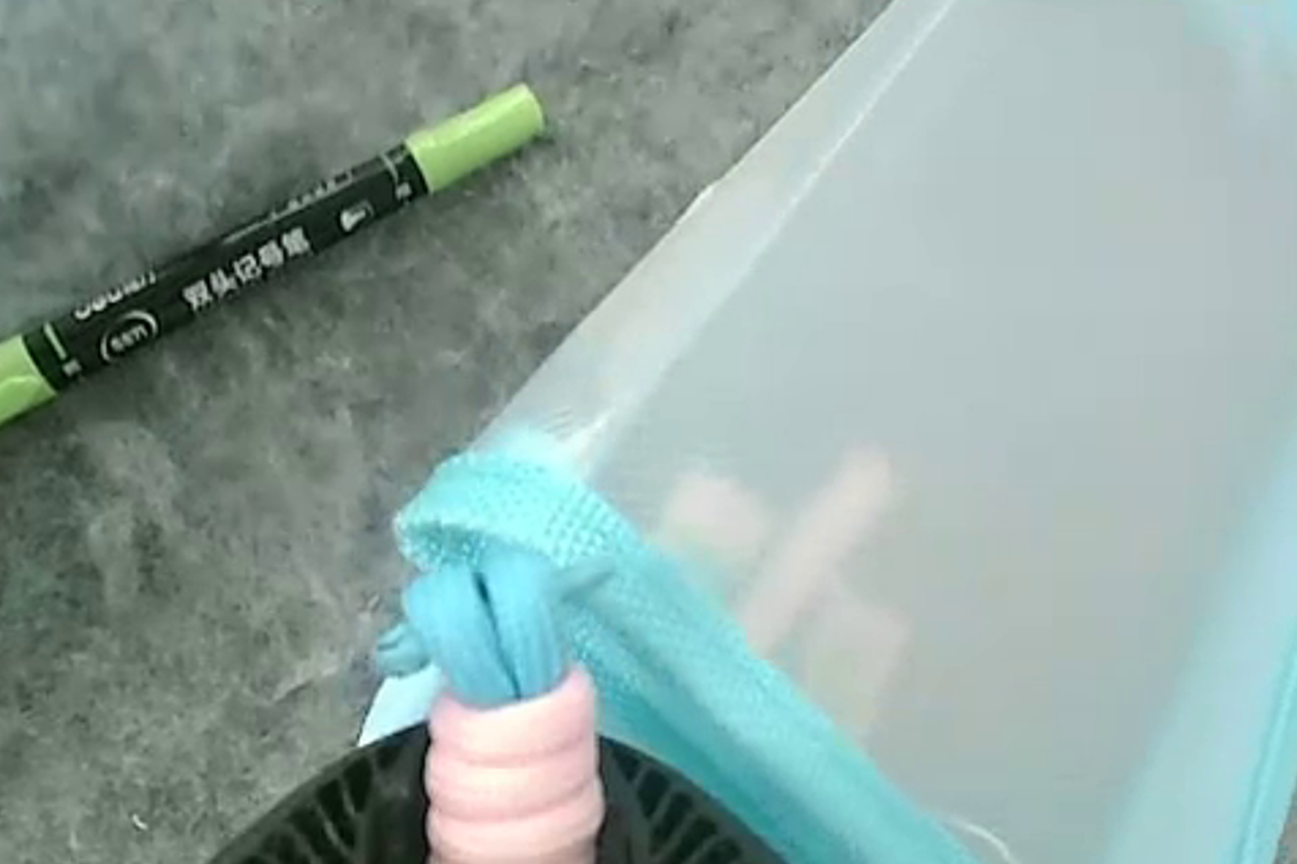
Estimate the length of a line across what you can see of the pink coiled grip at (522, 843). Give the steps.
Physical size ≈ 1.6 cm
Edges: (432, 845), (593, 842)
Size in the image = √((593 − 432)² + (845 − 842)²) = 161 px
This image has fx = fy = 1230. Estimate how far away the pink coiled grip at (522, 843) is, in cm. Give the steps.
Distance from the camera = focal length × physical size ÷ size in the image = 1230 × 1.6 ÷ 161 = 12.2 cm
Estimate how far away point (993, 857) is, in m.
0.224
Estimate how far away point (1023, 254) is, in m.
0.249
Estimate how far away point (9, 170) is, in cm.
22.5
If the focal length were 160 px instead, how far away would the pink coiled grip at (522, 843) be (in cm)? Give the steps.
Distance from the camera = focal length × physical size ÷ size in the image = 160 × 1.6 ÷ 161 = 1.6 cm
